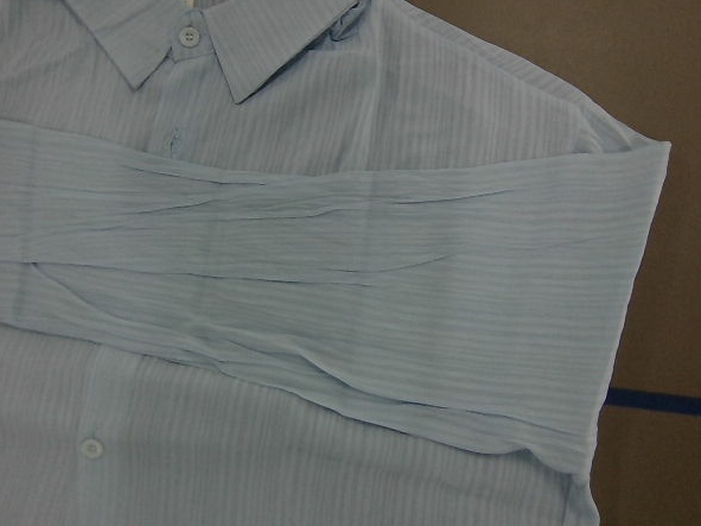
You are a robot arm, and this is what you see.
distance from camera to the spot at <243, 509>: 12.2 inches
distance from camera to the spot at <562, 43>: 13.1 inches
measured depth of the spot at <250, 272>: 12.8 inches
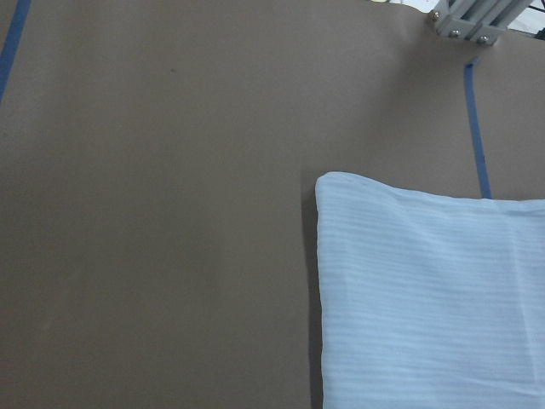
distance from camera to the spot at <312, 320>: 10.9 inches
distance from camera to the spot at <75, 157>: 11.0 inches
measured depth of the spot at <392, 245>: 12.3 inches
